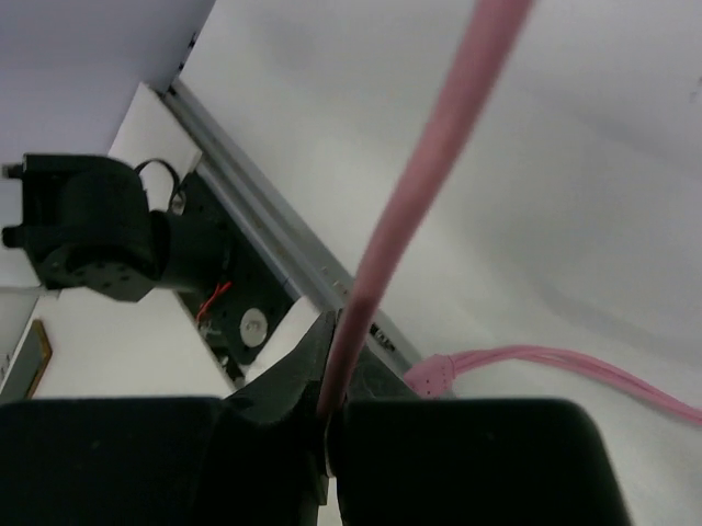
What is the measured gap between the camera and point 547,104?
226mm

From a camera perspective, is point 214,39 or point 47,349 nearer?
point 214,39

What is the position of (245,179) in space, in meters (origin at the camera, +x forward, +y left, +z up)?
(0.377, 0.094, 0.076)

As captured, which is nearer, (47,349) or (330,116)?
(330,116)

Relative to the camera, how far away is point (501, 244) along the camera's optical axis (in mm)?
233

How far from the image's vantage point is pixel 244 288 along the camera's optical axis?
0.346m

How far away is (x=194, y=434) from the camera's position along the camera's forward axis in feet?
0.104

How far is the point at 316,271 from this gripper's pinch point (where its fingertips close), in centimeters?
16.6

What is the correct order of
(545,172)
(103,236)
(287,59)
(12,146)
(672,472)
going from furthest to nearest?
1. (12,146)
2. (287,59)
3. (103,236)
4. (545,172)
5. (672,472)

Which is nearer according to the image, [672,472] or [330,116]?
[672,472]

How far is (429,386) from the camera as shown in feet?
0.785

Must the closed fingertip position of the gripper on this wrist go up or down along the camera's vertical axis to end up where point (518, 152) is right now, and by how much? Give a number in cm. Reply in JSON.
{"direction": "up", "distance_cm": 8.0}

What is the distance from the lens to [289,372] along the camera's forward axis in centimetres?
9.1

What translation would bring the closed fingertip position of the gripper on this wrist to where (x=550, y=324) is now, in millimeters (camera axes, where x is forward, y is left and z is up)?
(64, -102, -10)

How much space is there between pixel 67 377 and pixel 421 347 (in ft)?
1.712

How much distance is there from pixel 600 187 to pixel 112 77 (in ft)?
1.721

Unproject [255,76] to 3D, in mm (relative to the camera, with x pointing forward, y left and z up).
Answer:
(388, 88, 171)

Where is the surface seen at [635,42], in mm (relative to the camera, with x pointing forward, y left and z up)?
(204, -134, 107)

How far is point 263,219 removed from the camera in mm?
356

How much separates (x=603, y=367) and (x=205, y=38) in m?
0.465

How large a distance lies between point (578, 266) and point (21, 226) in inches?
11.66

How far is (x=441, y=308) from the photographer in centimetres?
25.0

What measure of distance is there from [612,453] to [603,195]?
0.386ft

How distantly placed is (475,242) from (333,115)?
0.496 feet

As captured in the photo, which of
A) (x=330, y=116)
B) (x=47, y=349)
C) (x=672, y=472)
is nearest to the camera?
(x=672, y=472)

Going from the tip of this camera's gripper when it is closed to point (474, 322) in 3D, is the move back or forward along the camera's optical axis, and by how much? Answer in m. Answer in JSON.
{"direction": "forward", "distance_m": 0.087}

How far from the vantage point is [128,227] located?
27.2cm
